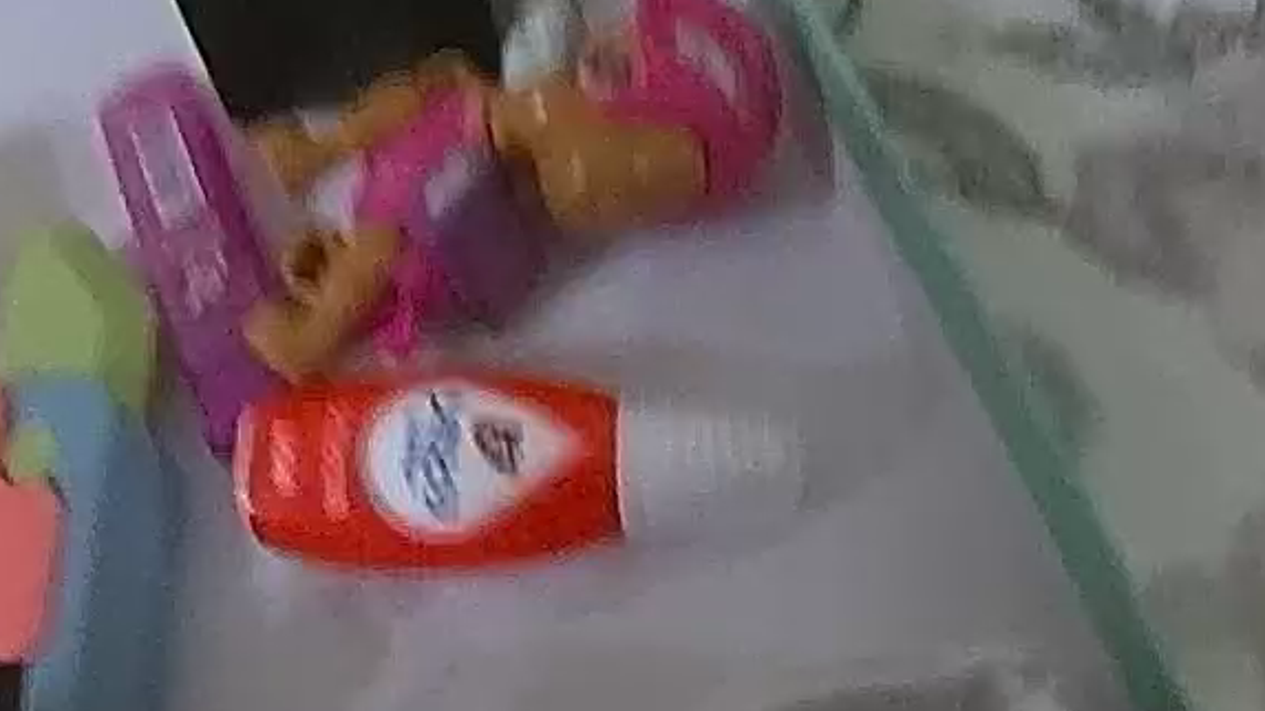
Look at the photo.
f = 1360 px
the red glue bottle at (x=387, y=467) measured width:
1 in
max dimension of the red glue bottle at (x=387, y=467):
3 in
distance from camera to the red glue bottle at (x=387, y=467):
7 in
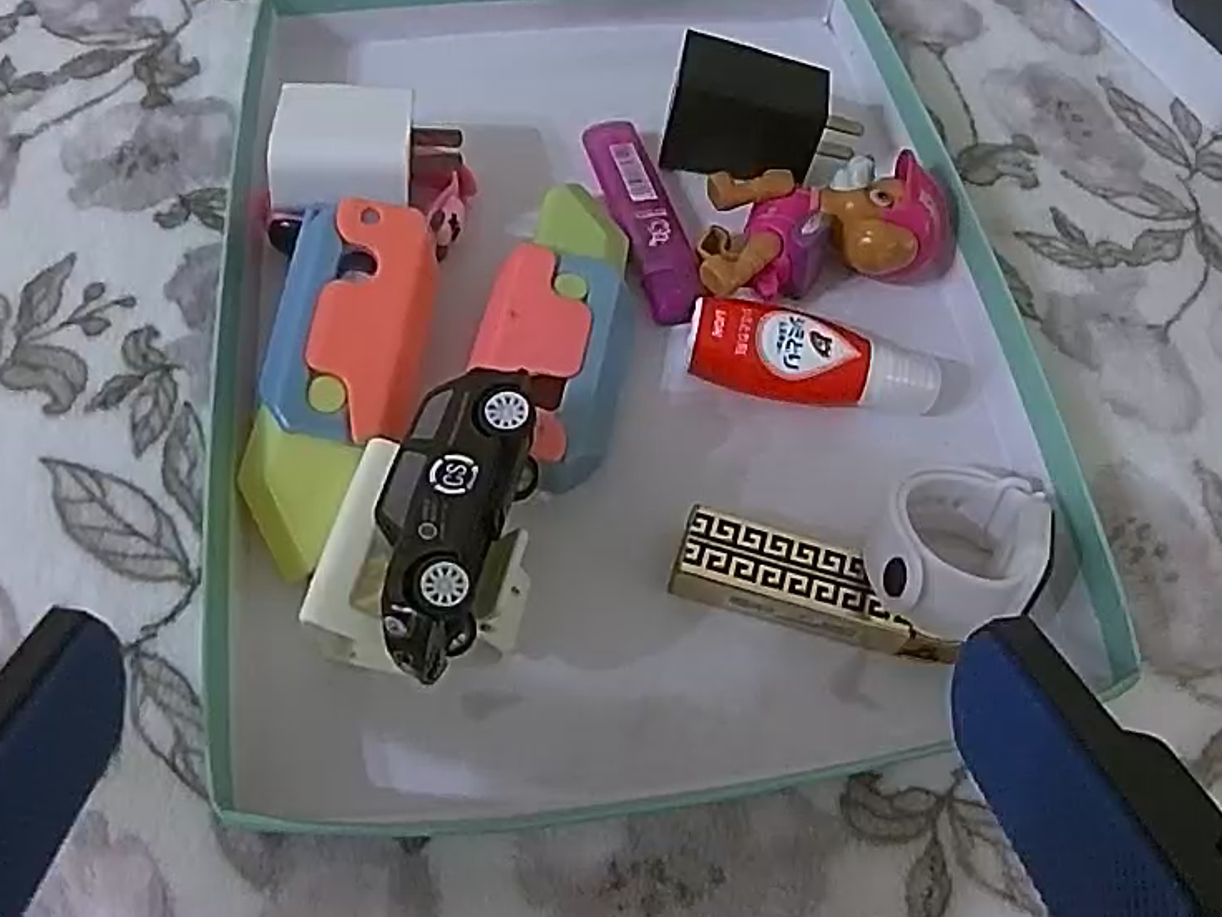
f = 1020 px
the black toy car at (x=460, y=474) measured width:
1 in
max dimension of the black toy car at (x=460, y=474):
3 in
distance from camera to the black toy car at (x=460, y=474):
9 in
